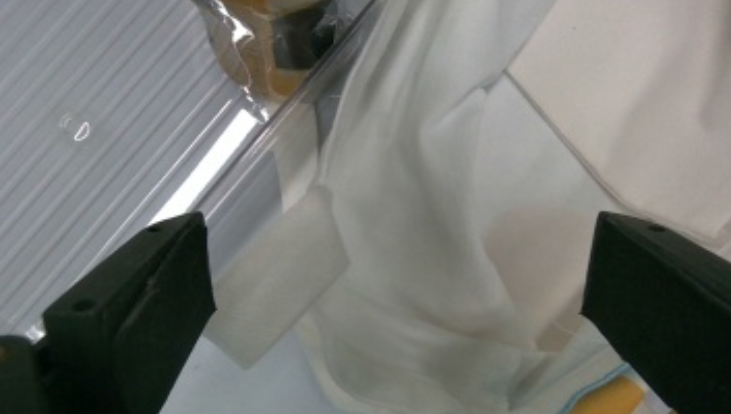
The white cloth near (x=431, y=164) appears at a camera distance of 6 inches.
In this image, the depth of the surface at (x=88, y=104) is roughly 8 inches.
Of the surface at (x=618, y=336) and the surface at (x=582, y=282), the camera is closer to the surface at (x=618, y=336).
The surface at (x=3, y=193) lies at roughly 8 inches from the camera.
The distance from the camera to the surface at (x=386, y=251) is 8 inches.
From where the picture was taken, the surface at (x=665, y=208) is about 9 inches away.
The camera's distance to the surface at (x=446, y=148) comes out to 6 inches.
